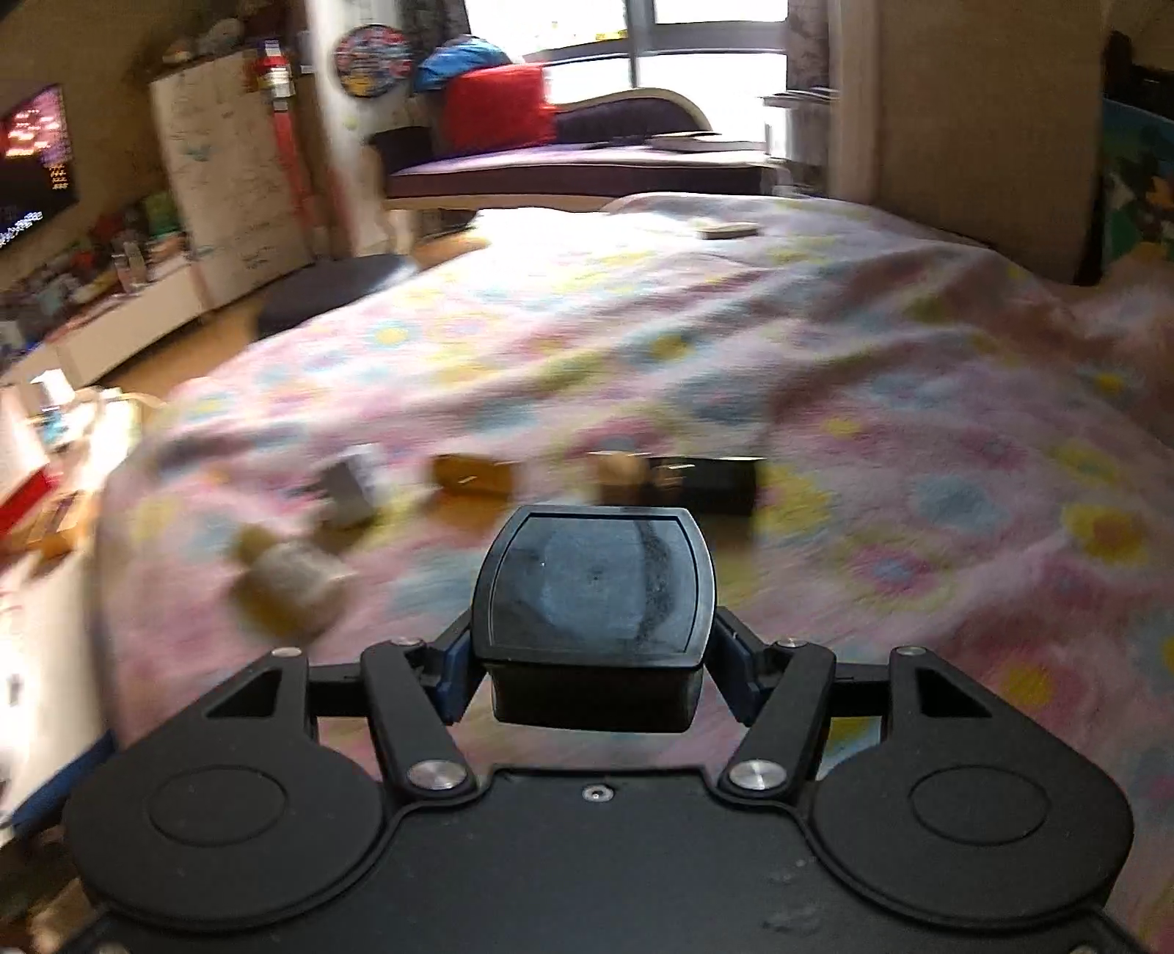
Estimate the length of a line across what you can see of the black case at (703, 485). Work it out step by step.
Real size ≈ 5.0 cm
Endpoints: (646, 484), (757, 487)
Size in the image = √((757 - 646)² + (487 - 484)²) = 111 px
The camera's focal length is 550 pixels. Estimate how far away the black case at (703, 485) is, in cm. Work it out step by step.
Distance from the camera = focal length · real size / size in the image = 550 · 5.0 / 111 = 24.8 cm
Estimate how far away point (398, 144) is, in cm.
181.0
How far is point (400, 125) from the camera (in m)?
1.900
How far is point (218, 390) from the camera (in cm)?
43.3
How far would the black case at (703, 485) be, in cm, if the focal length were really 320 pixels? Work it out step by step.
Distance from the camera = focal length · real size / size in the image = 320 · 5.0 / 111 = 14.4 cm
